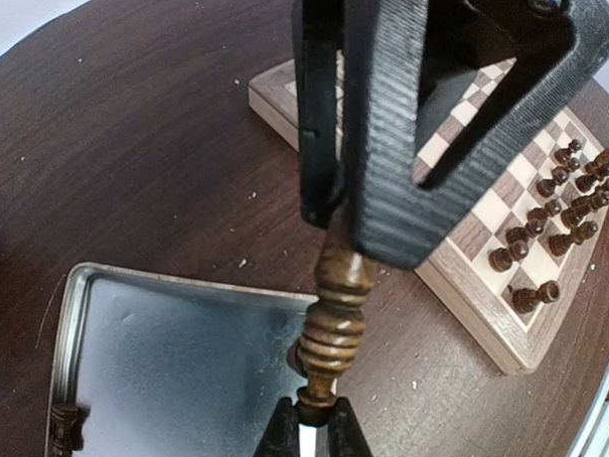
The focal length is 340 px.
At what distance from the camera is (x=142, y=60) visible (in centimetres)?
27.1

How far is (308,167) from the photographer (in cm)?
9.4

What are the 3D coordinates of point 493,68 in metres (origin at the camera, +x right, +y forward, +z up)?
(0.195, 0.288, 0.167)

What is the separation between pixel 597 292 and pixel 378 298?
225mm

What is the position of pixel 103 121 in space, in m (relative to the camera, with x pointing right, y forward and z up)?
(-0.167, 0.239, 0.090)

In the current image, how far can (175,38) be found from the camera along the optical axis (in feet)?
0.94

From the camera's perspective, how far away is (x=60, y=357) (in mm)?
161

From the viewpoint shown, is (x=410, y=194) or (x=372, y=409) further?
(x=372, y=409)

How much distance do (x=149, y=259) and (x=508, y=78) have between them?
0.21 metres

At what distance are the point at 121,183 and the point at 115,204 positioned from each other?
1.7cm

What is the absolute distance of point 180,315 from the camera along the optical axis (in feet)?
0.62

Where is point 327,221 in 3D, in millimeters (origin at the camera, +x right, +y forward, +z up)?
(7, 97, 2)

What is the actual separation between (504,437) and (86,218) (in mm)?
331

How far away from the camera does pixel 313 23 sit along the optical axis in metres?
0.09

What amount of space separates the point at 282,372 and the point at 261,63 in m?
0.25

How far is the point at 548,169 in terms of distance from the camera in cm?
24.1

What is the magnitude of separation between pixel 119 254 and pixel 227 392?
0.11 meters

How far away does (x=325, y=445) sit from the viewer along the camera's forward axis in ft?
0.55

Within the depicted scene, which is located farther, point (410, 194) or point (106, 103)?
point (106, 103)

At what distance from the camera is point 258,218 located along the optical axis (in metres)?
0.22

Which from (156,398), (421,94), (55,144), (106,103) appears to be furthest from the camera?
(106,103)

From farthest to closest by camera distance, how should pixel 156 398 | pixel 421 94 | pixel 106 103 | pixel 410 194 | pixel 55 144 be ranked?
pixel 106 103 → pixel 55 144 → pixel 156 398 → pixel 421 94 → pixel 410 194

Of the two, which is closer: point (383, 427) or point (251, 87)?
point (383, 427)
